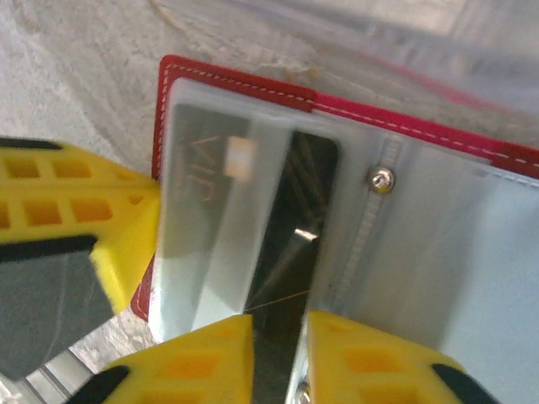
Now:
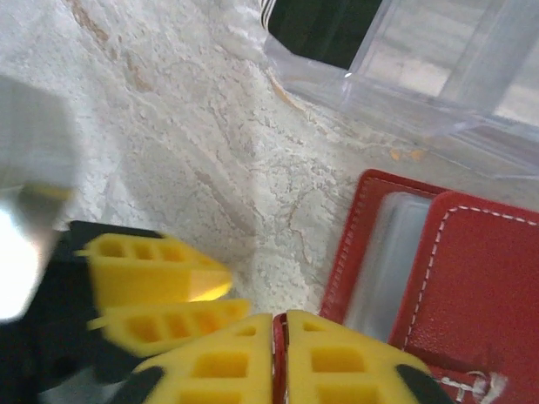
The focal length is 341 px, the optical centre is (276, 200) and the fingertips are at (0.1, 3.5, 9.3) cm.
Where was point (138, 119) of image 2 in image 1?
[34, 69]
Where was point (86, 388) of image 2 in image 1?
out of view
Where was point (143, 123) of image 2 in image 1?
[39, 72]
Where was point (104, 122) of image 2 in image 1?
[7, 76]
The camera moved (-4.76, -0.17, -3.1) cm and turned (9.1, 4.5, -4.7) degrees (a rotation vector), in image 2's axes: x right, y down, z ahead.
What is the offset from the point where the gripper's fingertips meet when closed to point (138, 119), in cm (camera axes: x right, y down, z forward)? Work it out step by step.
Match in image 1: (34, 69)
Lens distortion: small
Without the rotation = (34, 69) rotated by (-9.1, -4.5, 4.7) degrees = (15, 102)
Shift in x = 15 - 138 = -123 px
Pixels from centre = 15 - 276 = -261 px
Depth = (focal length × move right - pixels from centre × move ahead) / shift = (341 × (-4.76) - (-261) × (-3.1)) / (-123) = (-1623.16 - 809.1) / (-123) = -2432.26 / (-123) = 19.8 cm
Right of the camera = (x - centre x) × depth / focal length = (138 - 276) × 19.8 / 341 = -8.0 cm
Down from the camera = (y - centre y) × depth / focal length = (119 - 200) × 19.8 / 341 = -4.7 cm
Offset = (right, down, depth) - fingertips = (-8.0, -4.7, 19.8) - (0.1, 3.5, 9.3) = (-8.1, -8.2, 10.5) cm
Between the fingers? no
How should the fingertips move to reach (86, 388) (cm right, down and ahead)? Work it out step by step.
Match in image 1: out of view, so can't triangulate
Estimated depth ≈ 8.9 cm
Right of the camera = (x - centre x) × depth / focal length = (86 - 276) × 8.9 / 341 = -5.0 cm
Down from the camera = (y - centre y) × depth / focal length = (388 - 200) × 8.9 / 341 = 4.9 cm
Offset = (right, down, depth) - fingertips = (-5.0, 4.9, 8.9) - (0.1, 3.5, 9.3) = (-5.1, 1.4, -0.4) cm
Between the fingers? no
